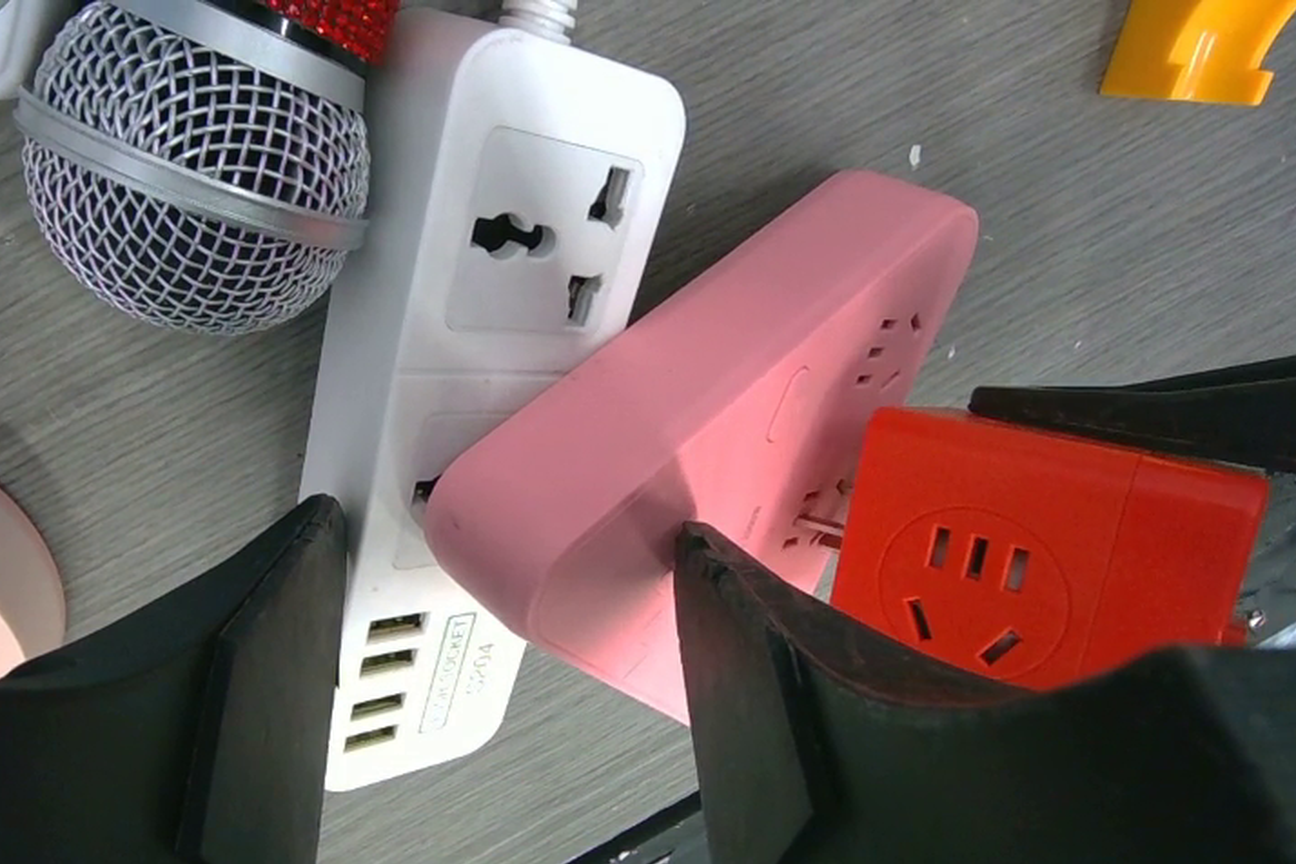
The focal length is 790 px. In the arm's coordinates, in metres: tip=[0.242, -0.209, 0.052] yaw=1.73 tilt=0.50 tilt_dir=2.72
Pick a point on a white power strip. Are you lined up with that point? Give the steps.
White power strip: at (527, 135)
Spot straight below the gripper: (518, 534)
Error right in the image ≈ 0.002 m
Error up in the image ≈ 0.072 m
Image right, in the arm's axes = (cos(yaw), sin(yaw)) = (cos(1.73), sin(1.73)) = (-0.159, 0.987)
Image up, in the arm's axes = (-sin(yaw), cos(yaw)) = (-0.987, -0.159)
Move = error right × image right + error up × image up = 0.002 × (-0.159, 0.987) + 0.072 × (-0.987, -0.159) = (-0.071, -0.009) m
Goal = tip + move = (0.242, -0.209) + (-0.071, -0.009) = (0.171, -0.218) m
Length of the move = √((-0.071)² + (-0.009)²) = 0.072 m
Lined up (within 0.02 m)? 0.072 ≥ 0.02, so no
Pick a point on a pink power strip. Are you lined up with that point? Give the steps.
Pink power strip: at (703, 422)
Spot straight below the gripper: (518, 534)
Error right in the image ≈ 0.029 m
Error up in the image ≈ 0.025 m
Image right, in the arm's axes = (cos(yaw), sin(yaw)) = (cos(1.73), sin(1.73)) = (-0.159, 0.987)
Image up, in the arm's axes = (-sin(yaw), cos(yaw)) = (-0.987, -0.159)
Move = error right × image right + error up × image up = 0.029 × (-0.159, 0.987) + 0.025 × (-0.987, -0.159) = (-0.029, 0.025) m
Goal = tip + move = (0.242, -0.209) + (-0.029, 0.025) = (0.213, -0.184) m
Length of the move = √((-0.029)² + 0.025²) = 0.038 m
Lined up (within 0.02 m)? 0.038 ≥ 0.02, so no
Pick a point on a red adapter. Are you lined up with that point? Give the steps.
Red adapter: at (1046, 552)
Spot straight below the gripper: (518, 534)
Error right in the image ≈ 0.081 m
Error up in the image ≈ 0.007 m (as if seen from straight overhead; perspective puts the point's pixel below the landing spot)
Image right, in the arm's axes = (cos(yaw), sin(yaw)) = (cos(1.73), sin(1.73)) = (-0.159, 0.987)
Image up, in the arm's axes = (-sin(yaw), cos(yaw)) = (-0.987, -0.159)
Move = error right × image right + error up × image up = 0.081 × (-0.159, 0.987) + 0.007 × (-0.987, -0.159) = (-0.020, 0.079) m
Goal = tip + move = (0.242, -0.209) + (-0.020, 0.079) = (0.222, -0.130) m
Length of the move = √((-0.020)² + 0.079²) = 0.081 m
Lined up (within 0.02 m)? 0.081 ≥ 0.02, so no
